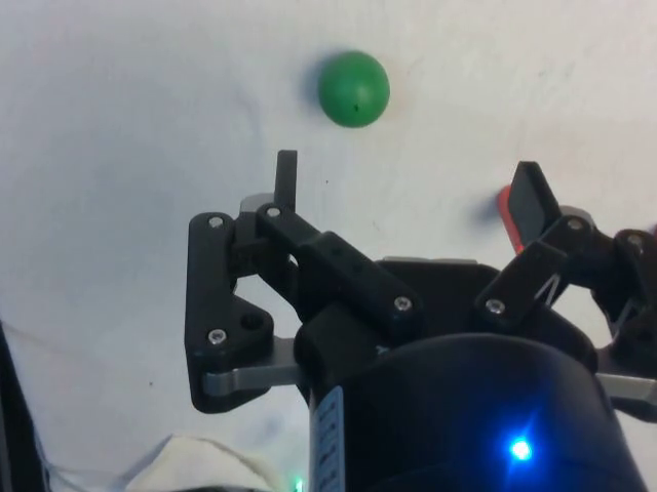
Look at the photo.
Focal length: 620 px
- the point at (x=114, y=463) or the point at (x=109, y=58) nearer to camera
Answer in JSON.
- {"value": "point at (x=109, y=58)"}
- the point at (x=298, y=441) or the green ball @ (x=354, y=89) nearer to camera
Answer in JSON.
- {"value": "green ball @ (x=354, y=89)"}
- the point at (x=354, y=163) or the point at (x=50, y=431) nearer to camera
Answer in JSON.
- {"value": "point at (x=354, y=163)"}
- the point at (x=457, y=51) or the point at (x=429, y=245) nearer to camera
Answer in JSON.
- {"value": "point at (x=457, y=51)"}
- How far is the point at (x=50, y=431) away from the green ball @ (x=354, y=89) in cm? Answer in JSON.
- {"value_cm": 49.8}
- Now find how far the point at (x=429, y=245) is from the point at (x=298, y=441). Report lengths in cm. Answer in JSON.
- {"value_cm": 29.5}
